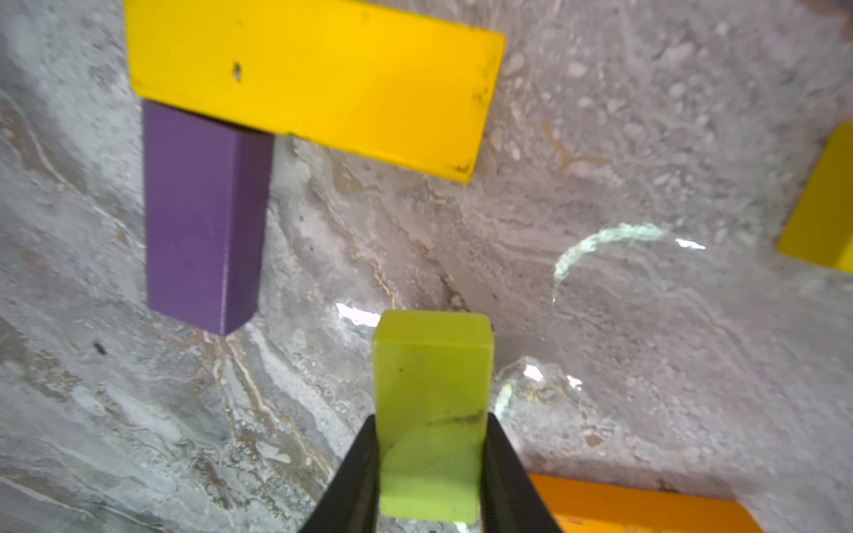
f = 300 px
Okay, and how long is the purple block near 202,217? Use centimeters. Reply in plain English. Maybe 6.0 centimeters.
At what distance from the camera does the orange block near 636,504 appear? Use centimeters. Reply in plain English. About 10.2 centimeters.
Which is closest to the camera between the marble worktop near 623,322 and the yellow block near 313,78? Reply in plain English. Should be the yellow block.
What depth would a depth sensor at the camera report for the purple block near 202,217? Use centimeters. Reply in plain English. It's 8.4 centimeters away.
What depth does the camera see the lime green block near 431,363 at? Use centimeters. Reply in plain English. Looks like 7.3 centimeters.
